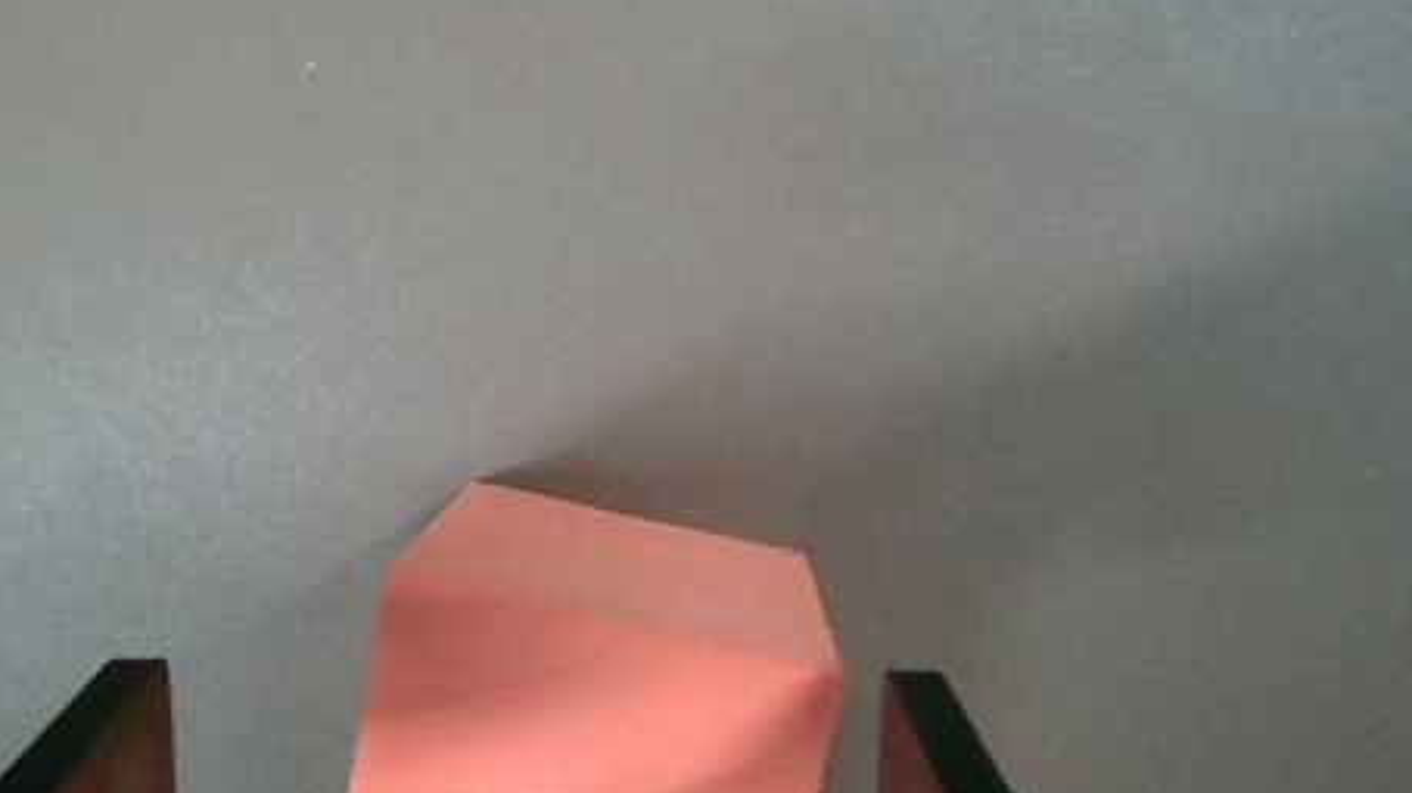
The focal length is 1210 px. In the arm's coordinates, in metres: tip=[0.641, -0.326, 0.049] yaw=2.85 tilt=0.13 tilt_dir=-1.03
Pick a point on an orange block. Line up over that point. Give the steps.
Orange block: at (598, 726)
Where the gripper would land: (528, 730)
Gap right in the image ≈ 0.011 m
Gap up in the image ≈ 0.002 m
Image right, in the arm's axes = (cos(yaw), sin(yaw)) = (cos(2.85), sin(2.85)) = (-0.958, 0.287)
Image up, in the arm's axes = (-sin(yaw), cos(yaw)) = (-0.287, -0.958)
Move = gap right × image right + gap up × image up = 0.011 × (-0.958, 0.287) + 0.002 × (-0.287, -0.958) = (-0.011, 0.001) m
Target = tip + move = (0.641, -0.326) + (-0.011, 0.001) = (0.630, -0.325) m
Distance to move = √((-0.011)² + 0.001²) = 0.011 m
Already lined up (within 0.02 m)? 0.011 < 0.02, so yes
